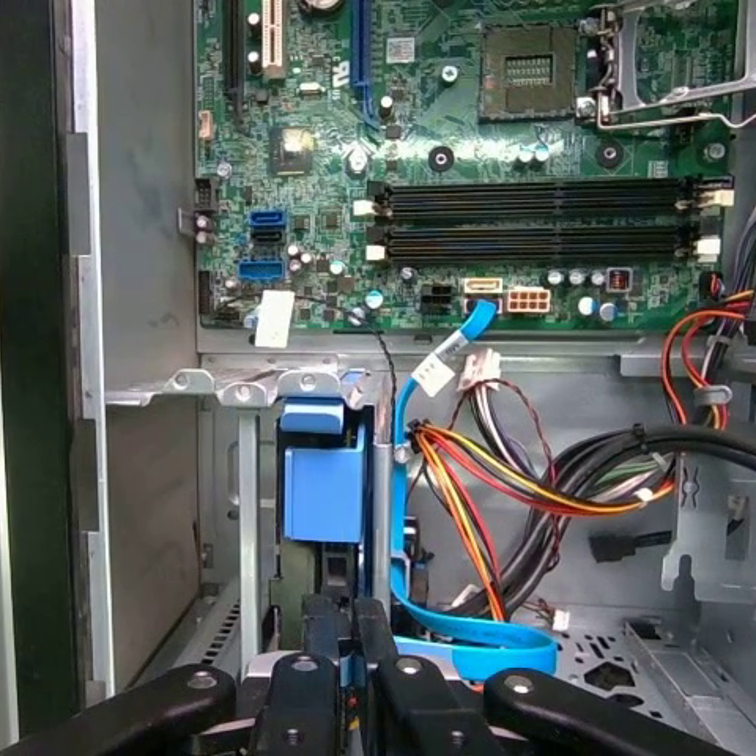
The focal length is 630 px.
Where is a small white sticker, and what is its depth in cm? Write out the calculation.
Position in the image: (279, 303)
Edges: (271, 347), (278, 292)
Size in pixels = sqrt((278 - 271)^2 + (347 - 292)^2) = 55 px
Real size ≈ 2.3 cm
Distance = focal length * real size / size in pixels = 630 * 2.3 / 55 = 26.3 cm
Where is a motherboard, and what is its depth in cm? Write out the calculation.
Position in the image: (411, 161)
Edges: (197, 166), (728, 166)
Size in pixels = 728 - 197 = 531 px
Real size ≈ 24.2 cm
Distance = focal length * real size / size in pixels = 630 * 24.2 / 531 = 28.7 cm
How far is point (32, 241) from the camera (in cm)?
16.1
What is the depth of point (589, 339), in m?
0.298
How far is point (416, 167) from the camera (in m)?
0.293
